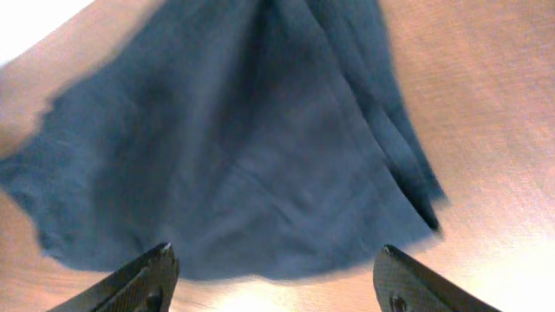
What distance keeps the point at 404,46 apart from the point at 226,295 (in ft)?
0.88

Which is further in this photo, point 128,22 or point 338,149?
point 128,22

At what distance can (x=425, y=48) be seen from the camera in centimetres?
18.5

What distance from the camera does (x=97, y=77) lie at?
0.36 metres

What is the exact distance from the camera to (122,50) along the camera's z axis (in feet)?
1.10

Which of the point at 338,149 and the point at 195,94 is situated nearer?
the point at 338,149

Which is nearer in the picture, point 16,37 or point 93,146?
point 93,146

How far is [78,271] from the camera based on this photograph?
0.41 metres

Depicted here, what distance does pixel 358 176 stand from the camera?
0.21 metres

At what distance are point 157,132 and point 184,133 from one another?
4.2 centimetres

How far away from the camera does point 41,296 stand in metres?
0.48

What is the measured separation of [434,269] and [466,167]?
7.2 cm

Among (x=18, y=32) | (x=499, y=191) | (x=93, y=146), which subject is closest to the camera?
(x=499, y=191)

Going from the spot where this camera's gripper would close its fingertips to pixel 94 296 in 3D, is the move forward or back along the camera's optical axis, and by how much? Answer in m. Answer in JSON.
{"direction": "back", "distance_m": 0.036}

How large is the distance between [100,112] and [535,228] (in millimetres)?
441

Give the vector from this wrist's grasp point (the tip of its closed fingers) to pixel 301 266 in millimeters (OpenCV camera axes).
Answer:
(22, 59, 143)

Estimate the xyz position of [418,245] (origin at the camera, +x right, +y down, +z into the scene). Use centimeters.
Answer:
(9.9, 6.3, 19.3)

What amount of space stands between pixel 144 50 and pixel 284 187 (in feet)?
0.74

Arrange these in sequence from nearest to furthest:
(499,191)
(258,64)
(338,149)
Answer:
(499,191)
(338,149)
(258,64)

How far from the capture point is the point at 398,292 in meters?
0.08

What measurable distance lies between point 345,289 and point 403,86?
6.25 inches

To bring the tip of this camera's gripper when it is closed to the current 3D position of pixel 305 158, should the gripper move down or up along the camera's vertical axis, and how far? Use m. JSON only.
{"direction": "up", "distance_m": 0.032}

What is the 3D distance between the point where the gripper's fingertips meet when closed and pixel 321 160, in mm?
138

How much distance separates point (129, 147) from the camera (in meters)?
0.34

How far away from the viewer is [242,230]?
26.5cm

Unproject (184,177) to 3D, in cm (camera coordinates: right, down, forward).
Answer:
(-9.6, 2.4, 29.8)

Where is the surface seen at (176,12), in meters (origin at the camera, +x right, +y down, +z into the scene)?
(-0.102, -0.148, 0.290)
